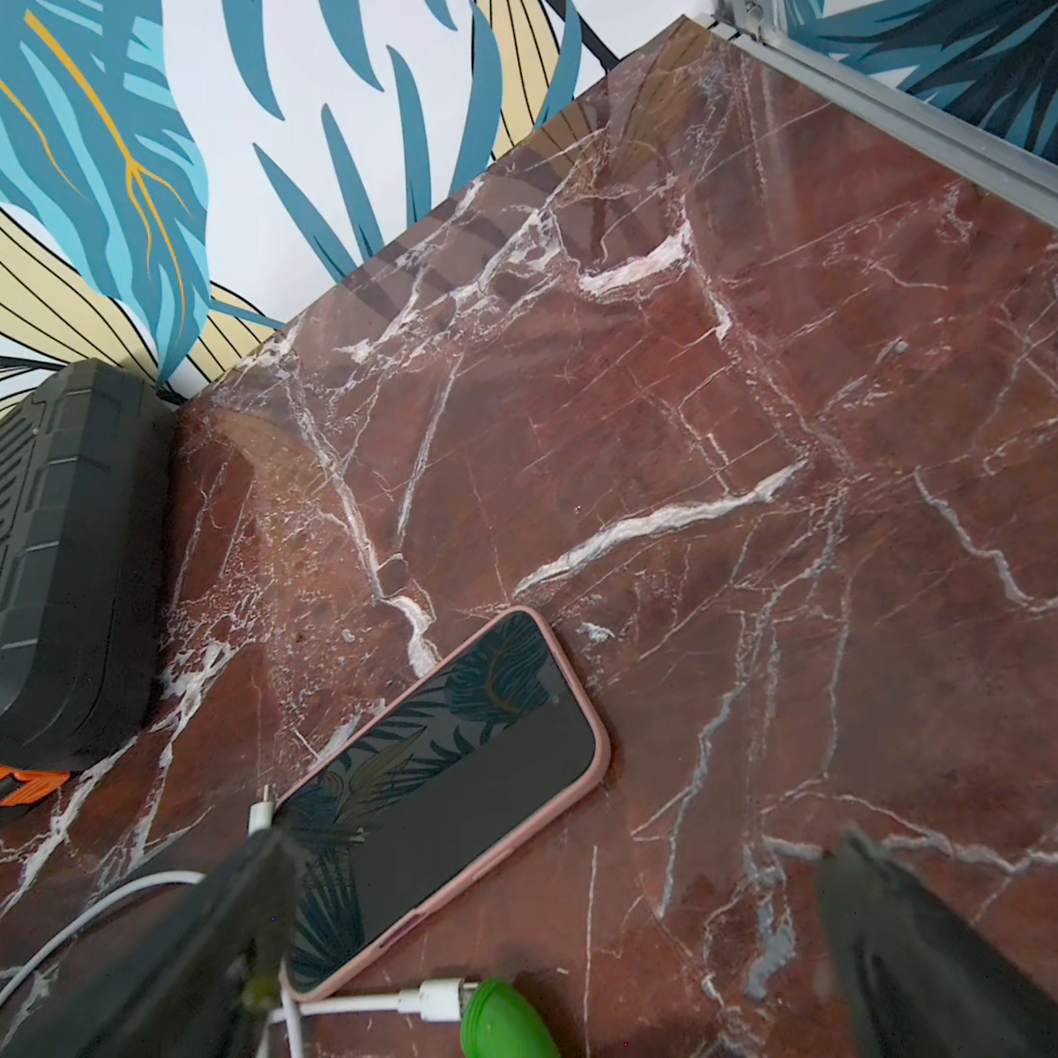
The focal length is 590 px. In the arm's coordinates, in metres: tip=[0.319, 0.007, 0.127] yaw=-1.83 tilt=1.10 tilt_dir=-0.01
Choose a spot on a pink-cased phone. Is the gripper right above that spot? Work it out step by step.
Pink-cased phone: pixel (588, 780)
Spot straight below the gripper: (722, 898)
Error right in the image ≈ -0.039 m
Error up in the image ≈ 0.033 m
Image right, in the arm's axes = (cos(yaw), sin(yaw)) = (cos(-1.83), sin(-1.83)) = (-0.256, -0.967)
Image up, in the arm's axes = (-sin(yaw), cos(yaw)) = (0.967, -0.256)
Move = error right × image right + error up × image up = -0.039 × (-0.256, -0.967) + 0.033 × (0.967, -0.256) = (0.042, 0.029) m
Target = tip + move = (0.319, 0.007) + (0.042, 0.029) = (0.361, 0.036) m
Distance to move = √(0.042² + 0.029²) = 0.051 m
Lined up (within 0.02 m)? 0.051 ≥ 0.02, so no
